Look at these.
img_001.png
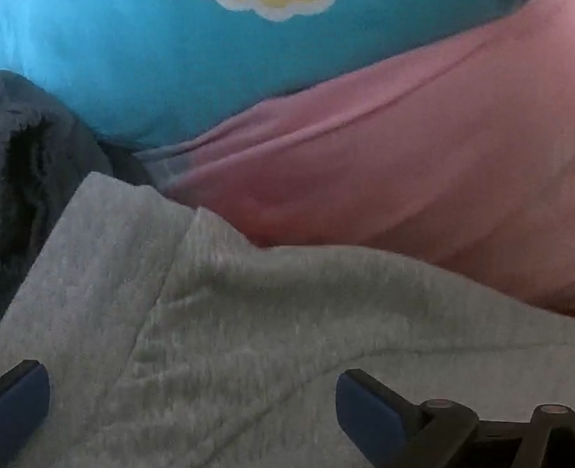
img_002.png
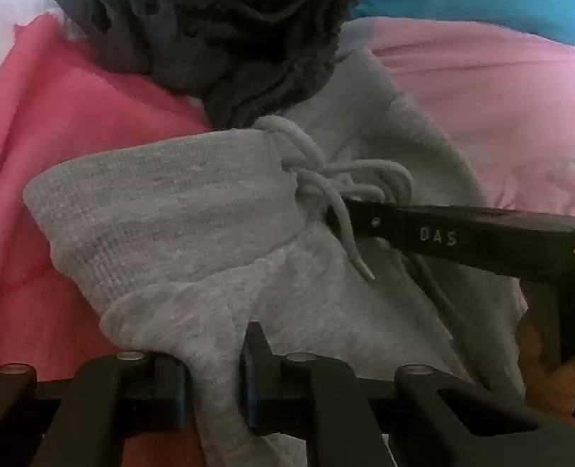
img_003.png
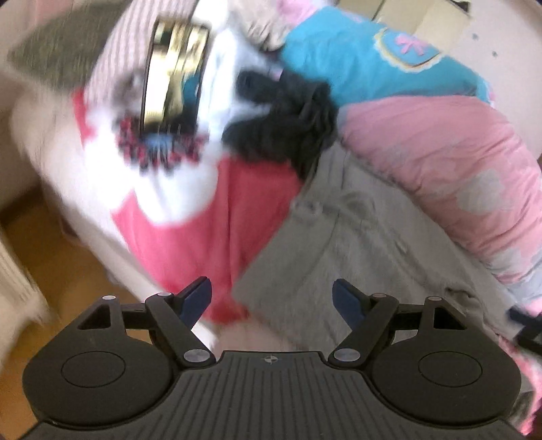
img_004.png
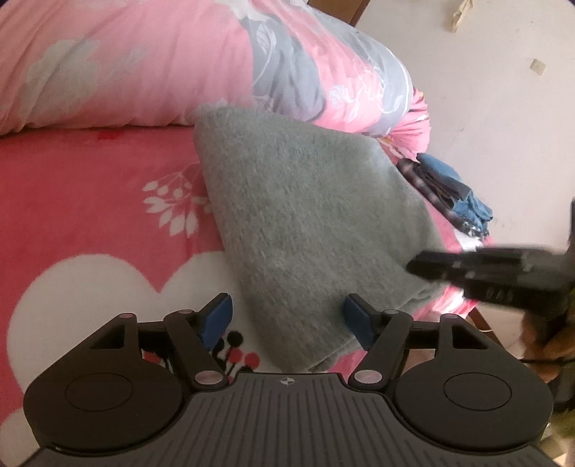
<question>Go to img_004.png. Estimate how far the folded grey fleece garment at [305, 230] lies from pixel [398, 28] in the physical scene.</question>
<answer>193.7 centimeters</answer>
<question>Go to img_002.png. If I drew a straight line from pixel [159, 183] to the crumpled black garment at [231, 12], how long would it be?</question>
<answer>14.2 centimeters</answer>
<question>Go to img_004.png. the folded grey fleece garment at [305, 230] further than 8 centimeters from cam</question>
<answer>yes</answer>
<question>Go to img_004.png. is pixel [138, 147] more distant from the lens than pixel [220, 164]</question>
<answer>yes</answer>
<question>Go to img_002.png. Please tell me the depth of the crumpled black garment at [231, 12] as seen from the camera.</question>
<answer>24.3 centimeters</answer>
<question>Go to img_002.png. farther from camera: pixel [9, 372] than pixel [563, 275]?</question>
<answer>no</answer>
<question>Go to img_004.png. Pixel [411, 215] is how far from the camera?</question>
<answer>24.4 centimeters</answer>
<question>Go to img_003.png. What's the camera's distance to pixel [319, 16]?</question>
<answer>39.7 centimeters</answer>
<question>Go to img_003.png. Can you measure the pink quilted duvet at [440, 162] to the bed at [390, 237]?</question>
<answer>19.4 centimeters</answer>
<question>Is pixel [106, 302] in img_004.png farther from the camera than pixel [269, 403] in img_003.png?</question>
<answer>yes</answer>
